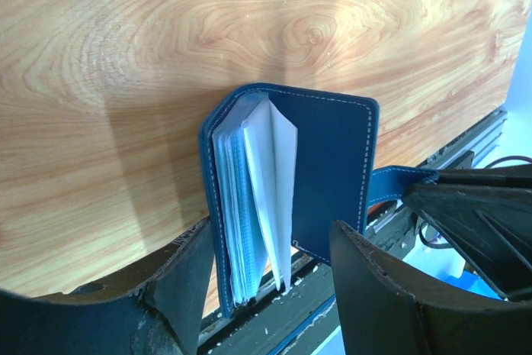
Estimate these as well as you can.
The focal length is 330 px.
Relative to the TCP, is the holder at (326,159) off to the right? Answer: yes
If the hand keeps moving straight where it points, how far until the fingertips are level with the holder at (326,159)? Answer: around 0.032 meters
